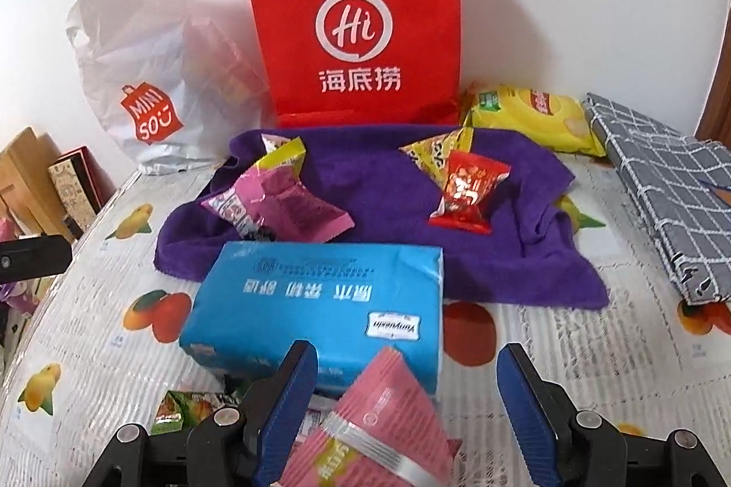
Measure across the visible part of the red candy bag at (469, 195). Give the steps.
True size ≈ 6.8 cm
Edges: (459, 228), (482, 155)
Size in pixels = sqrt((482 - 459)^2 + (228 - 155)^2) = 77 px
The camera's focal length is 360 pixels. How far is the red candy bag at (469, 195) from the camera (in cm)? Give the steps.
Distance from the camera = focal length * true size / size in pixels = 360 * 6.8 / 77 = 31.8 cm
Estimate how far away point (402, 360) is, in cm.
16.1
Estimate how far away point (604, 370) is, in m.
0.209
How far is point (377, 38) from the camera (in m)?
0.319
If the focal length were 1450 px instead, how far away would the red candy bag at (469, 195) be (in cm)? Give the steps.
Distance from the camera = focal length * true size / size in pixels = 1450 * 6.8 / 77 = 128.1 cm
